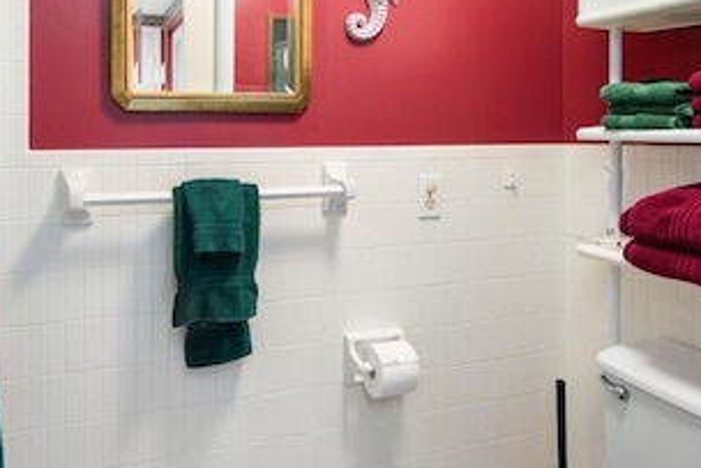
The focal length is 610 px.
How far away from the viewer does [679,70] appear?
1.52 metres

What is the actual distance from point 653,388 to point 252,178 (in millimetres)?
945

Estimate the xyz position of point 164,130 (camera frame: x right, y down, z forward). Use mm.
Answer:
(-435, -243, 1341)

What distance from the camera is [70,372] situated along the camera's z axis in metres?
1.32

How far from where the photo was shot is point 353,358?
5.17 ft

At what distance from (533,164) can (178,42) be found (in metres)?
1.05

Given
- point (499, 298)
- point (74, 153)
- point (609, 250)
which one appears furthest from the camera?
point (499, 298)

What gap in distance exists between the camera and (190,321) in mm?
1344

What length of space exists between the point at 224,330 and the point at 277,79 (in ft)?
2.00

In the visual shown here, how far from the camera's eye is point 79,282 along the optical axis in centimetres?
130

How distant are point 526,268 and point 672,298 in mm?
361

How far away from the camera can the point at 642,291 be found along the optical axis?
1.65 meters

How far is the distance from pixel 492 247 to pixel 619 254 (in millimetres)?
373

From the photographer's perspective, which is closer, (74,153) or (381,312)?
(74,153)

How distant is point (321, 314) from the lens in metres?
1.56

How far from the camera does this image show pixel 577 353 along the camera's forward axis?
1.88 meters

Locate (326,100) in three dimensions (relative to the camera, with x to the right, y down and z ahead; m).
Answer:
(-0.07, -0.34, 1.50)

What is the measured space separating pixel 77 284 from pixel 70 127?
35 centimetres

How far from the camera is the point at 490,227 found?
5.77ft

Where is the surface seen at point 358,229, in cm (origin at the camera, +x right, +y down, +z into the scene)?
(1, -2, 158)

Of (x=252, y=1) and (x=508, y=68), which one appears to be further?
(x=508, y=68)

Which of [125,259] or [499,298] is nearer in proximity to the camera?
[125,259]

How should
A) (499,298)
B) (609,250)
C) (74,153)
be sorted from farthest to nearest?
1. (499,298)
2. (609,250)
3. (74,153)
